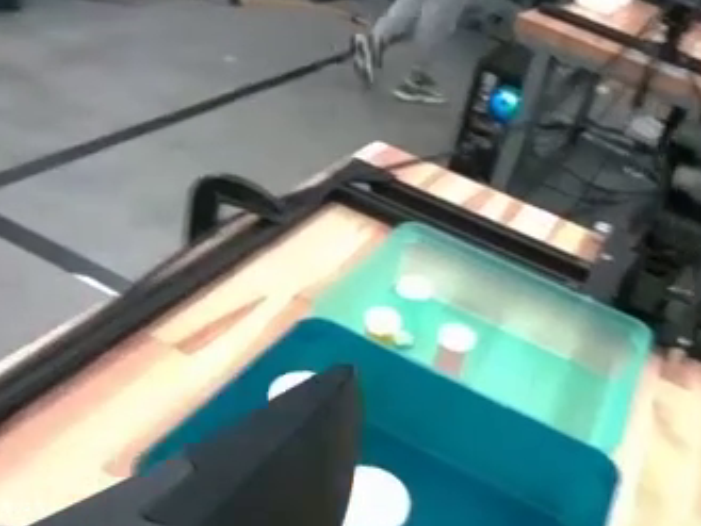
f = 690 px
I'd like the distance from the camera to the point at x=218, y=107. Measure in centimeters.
322.8 cm

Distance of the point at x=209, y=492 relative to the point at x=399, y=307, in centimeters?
56.0 cm

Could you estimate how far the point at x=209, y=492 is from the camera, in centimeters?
6.8 cm

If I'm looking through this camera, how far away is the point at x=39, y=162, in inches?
101.8 in

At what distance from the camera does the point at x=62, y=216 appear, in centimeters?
233.8 cm

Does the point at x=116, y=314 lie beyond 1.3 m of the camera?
No

